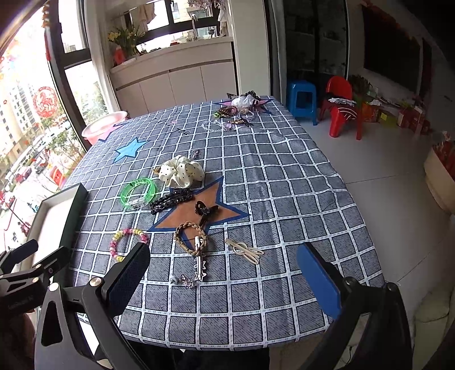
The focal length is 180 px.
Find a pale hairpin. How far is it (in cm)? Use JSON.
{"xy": [244, 250], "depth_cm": 22.8}
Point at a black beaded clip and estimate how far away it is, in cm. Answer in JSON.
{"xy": [171, 200], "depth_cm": 29.6}
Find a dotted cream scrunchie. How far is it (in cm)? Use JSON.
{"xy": [181, 171], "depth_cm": 29.1}
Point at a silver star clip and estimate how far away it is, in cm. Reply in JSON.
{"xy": [200, 262], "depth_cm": 21.9}
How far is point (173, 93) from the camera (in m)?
1.363
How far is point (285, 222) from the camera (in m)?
0.248
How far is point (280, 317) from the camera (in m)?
0.163
